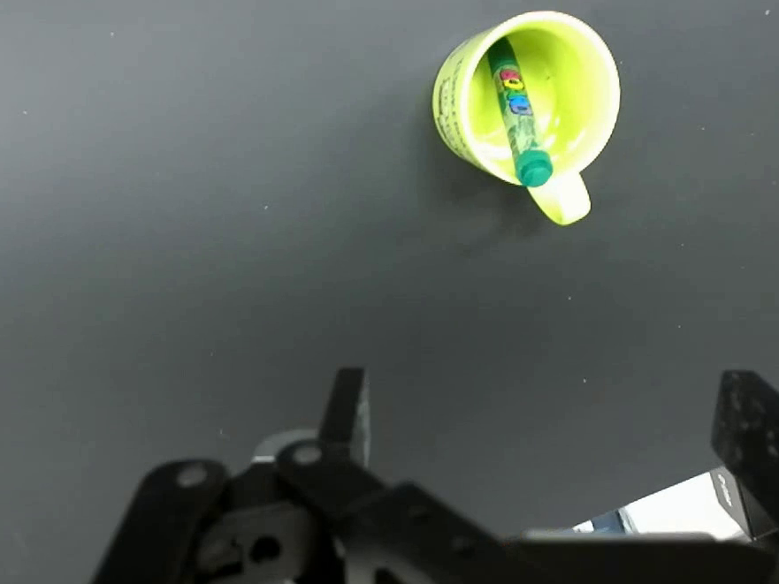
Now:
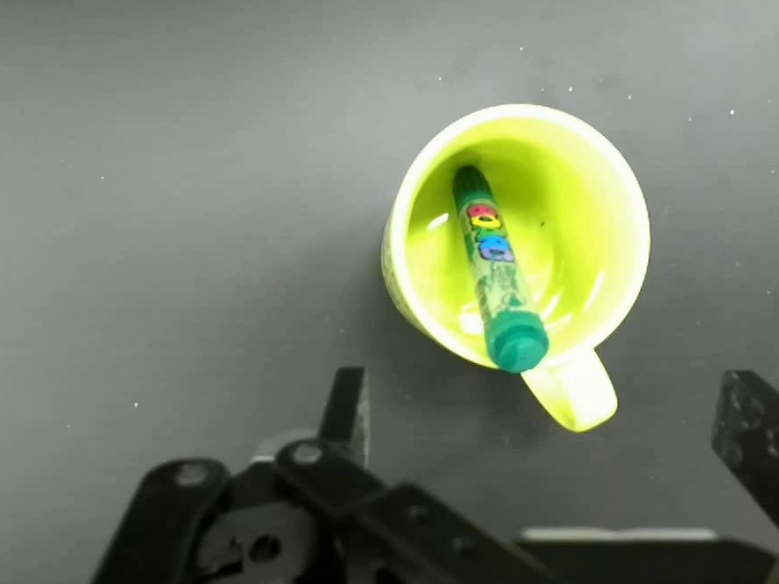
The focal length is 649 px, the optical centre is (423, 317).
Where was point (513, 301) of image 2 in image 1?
[533, 144]
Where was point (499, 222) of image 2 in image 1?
[522, 83]
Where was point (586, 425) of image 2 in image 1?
[570, 220]
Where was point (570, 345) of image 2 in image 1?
[565, 168]
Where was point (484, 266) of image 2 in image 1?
[514, 118]
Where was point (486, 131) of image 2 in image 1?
[519, 26]
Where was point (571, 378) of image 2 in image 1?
[563, 191]
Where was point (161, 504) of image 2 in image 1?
on the gripper
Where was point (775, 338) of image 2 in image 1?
[703, 162]
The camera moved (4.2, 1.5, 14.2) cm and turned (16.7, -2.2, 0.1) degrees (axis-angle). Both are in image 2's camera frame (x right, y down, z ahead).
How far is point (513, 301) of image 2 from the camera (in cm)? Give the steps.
Same point in image 1: (533, 144)
Lens distortion: small
Corrected for the turn = (533, 144) rotated by (-16.7, 2.2, -0.1) degrees = (555, 336)
Shift in x = 555 - 513 = 42 px
Pixels from centre = 555 - 423 = 132 px
Depth = (focal length * move right - pixels from centre * move ahead) / shift = (649 * 4.2 - 132 * 14.2) / 42 = (2725.8 - 1874.4) / 42 = 851.4 / 42 = 20.3 cm
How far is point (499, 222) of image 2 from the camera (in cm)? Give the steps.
Same point in image 1: (522, 83)
Lens distortion: small
Corrected for the turn = (522, 83) rotated by (-16.7, 2.2, -0.1) degrees = (541, 281)
Shift in y = 281 - 222 = 59 px
Pixels from centre = 281 - 317 = -36 px
Depth = (focal length * move down - pixels from centre * move ahead) / shift = (649 * 1.5 - (-36) * 14.2) / 59 = (973.5 - (-511.2)) / 59 = 1484.7 / 59 = 25.2 cm
